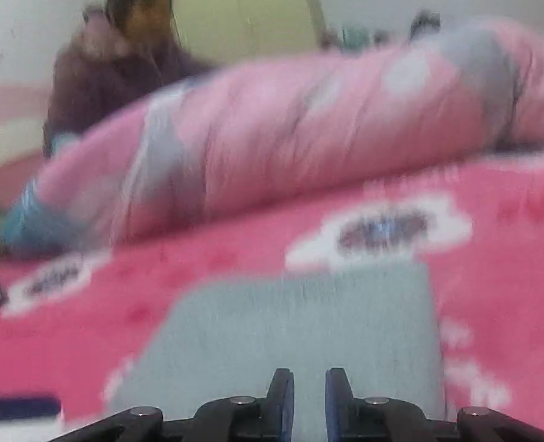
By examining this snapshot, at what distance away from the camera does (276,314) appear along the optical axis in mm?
335

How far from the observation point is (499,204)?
0.579m

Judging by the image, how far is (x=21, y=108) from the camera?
5.090ft

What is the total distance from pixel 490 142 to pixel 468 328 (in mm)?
583

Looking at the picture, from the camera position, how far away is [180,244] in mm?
784

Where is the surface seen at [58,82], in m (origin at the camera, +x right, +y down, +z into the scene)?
(-0.548, -0.365, 1.041)

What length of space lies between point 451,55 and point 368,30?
73.00 inches

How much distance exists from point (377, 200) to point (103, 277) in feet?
1.554

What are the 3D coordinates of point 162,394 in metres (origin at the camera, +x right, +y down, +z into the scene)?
(-0.077, 0.116, 0.289)

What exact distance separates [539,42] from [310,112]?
0.523m

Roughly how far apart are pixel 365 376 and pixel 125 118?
75.4cm

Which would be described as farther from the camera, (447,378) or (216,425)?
(447,378)

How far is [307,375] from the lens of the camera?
26.0 centimetres

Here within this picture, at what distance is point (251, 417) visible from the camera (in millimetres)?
92

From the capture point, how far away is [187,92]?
0.853 metres

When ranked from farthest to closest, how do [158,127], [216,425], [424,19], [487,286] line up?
1. [424,19]
2. [158,127]
3. [487,286]
4. [216,425]

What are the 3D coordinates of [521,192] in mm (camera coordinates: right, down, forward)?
(367, -51, 602)

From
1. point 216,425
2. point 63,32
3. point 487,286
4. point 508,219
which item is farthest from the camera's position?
point 63,32

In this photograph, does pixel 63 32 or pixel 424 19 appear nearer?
pixel 63 32

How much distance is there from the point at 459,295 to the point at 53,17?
2133mm

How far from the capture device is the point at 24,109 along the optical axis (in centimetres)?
157.2

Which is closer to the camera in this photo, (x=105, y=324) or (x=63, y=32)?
(x=105, y=324)

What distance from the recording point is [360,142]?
0.757m
